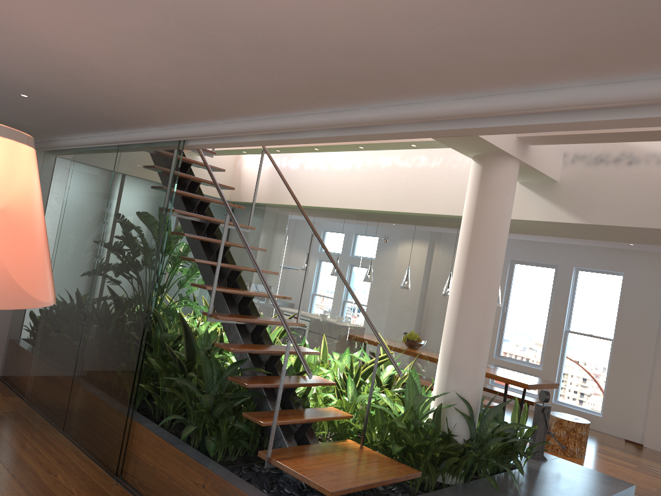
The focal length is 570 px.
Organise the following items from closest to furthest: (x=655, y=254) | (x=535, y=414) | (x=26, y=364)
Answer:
1. (x=535, y=414)
2. (x=26, y=364)
3. (x=655, y=254)

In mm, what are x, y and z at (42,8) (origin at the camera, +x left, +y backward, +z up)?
(1043, -2075, 867)

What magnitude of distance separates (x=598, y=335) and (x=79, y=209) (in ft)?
24.4

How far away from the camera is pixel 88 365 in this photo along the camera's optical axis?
169 inches

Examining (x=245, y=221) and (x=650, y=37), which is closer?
(x=650, y=37)

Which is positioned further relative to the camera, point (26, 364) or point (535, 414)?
point (26, 364)

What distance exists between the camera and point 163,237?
3877mm

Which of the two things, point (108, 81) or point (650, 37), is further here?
point (108, 81)

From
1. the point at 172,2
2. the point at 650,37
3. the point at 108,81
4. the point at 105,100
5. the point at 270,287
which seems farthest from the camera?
the point at 270,287

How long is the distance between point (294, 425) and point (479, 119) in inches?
85.2

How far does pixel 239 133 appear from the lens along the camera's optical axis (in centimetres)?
326

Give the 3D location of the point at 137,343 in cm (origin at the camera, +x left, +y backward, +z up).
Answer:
(130, -384, -64)

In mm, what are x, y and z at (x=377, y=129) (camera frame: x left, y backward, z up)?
(-221, -2705, 560)

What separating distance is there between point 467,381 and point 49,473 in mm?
2786

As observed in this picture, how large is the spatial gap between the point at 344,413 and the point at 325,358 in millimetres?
1663

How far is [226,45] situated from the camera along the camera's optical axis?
2118 mm

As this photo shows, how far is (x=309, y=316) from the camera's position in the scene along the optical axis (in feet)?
20.6

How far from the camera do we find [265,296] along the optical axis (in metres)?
4.17

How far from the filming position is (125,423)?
12.4 feet

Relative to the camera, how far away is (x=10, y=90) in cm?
352

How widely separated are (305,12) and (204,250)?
9.40 ft

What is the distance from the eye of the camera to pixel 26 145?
0.80 metres

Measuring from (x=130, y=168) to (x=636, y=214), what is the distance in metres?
3.66
